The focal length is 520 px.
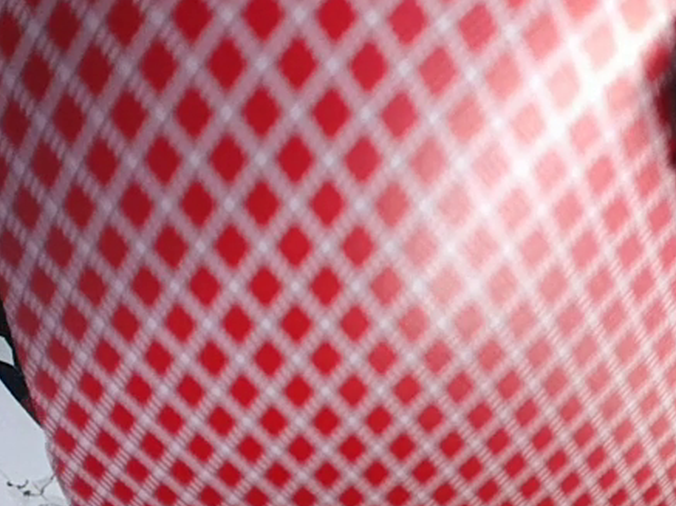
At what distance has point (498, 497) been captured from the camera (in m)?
0.040

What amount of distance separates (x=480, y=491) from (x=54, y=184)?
4.1 centimetres

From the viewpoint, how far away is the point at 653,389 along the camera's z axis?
0.120 ft

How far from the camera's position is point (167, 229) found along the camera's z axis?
34 millimetres

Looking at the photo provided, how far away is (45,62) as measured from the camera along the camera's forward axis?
0.031 meters

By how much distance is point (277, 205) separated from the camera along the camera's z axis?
0.033m

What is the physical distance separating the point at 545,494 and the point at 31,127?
50mm

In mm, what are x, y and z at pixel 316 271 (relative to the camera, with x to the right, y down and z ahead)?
(-1, 1, 34)

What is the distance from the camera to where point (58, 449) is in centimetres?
4.1

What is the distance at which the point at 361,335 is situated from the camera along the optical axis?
0.035 meters

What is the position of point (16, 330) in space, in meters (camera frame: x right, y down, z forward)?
(-0.027, 0.006, 0.038)

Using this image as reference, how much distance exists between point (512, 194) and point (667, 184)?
0.012 meters

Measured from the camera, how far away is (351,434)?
0.125 feet

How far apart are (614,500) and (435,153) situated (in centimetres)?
3.6

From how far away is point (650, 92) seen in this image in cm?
2.9

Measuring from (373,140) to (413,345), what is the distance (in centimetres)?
1.4

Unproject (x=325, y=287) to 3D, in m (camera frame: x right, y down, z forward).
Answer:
(-0.001, 0.002, 0.035)
